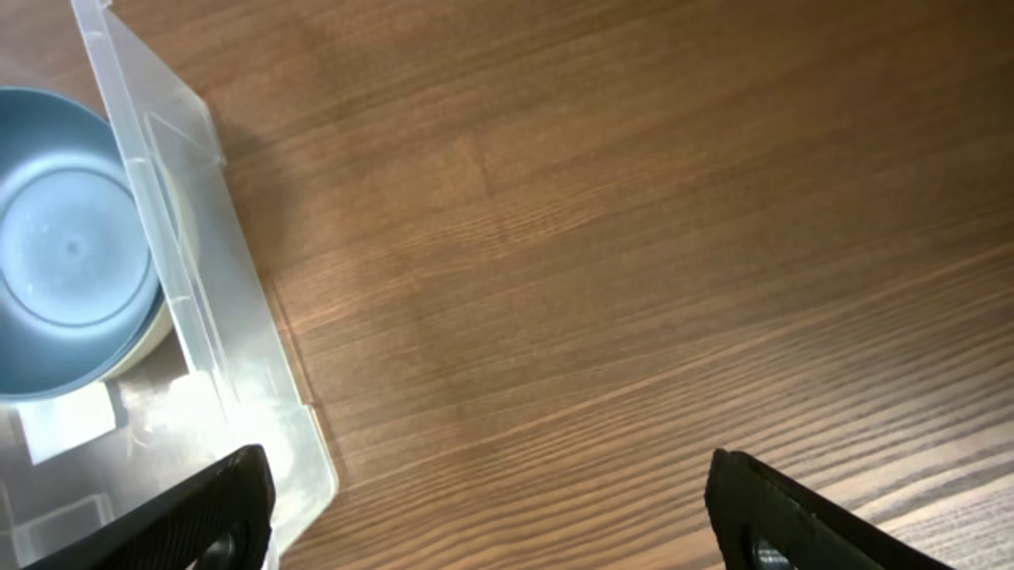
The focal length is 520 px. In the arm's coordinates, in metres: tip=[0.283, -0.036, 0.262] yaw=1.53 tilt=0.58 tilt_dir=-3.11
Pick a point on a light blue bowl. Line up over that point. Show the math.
Light blue bowl: at (80, 279)
Going straight down, the gripper lands at: (523, 391)
Offset right in the image ~ -0.325 m
Offset up in the image ~ 0.078 m
Image right, in the arm's axes = (cos(yaw), sin(yaw)) = (cos(1.53), sin(1.53)) = (0.041, 0.999)
Image up, in the arm's axes = (-sin(yaw), cos(yaw)) = (-0.999, 0.041)
Move = offset right * image right + offset up * image up = -0.325 * (0.041, 0.999) + 0.078 * (-0.999, 0.041) = (-0.091, -0.321) m
Goal = tip + move = (0.283, -0.036) + (-0.091, -0.321) = (0.192, -0.357) m
Distance to move = sqrt((-0.091)**2 + (-0.321)**2) = 0.334 m
Lined up before the move (within 0.02 m)? 0.334 >= 0.02, so no
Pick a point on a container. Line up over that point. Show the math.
Container: at (103, 444)
Going straight down, the gripper lands at: (523, 391)
Offset right in the image ~ -0.313 m
Offset up in the image ~ -0.043 m
Image right, in the arm's axes = (cos(yaw), sin(yaw)) = (cos(1.53), sin(1.53)) = (0.041, 0.999)
Image up, in the arm's axes = (-sin(yaw), cos(yaw)) = (-0.999, 0.041)
Move = offset right * image right + offset up * image up = -0.313 * (0.041, 0.999) + (-0.043) * (-0.999, 0.041) = (0.030, -0.314) m
Goal = tip + move = (0.283, -0.036) + (0.030, -0.314) = (0.313, -0.350) m
Distance to move = sqrt(0.030**2 + (-0.314)**2) = 0.315 m
Lined up before the move (within 0.02 m)? 0.315 >= 0.02, so no
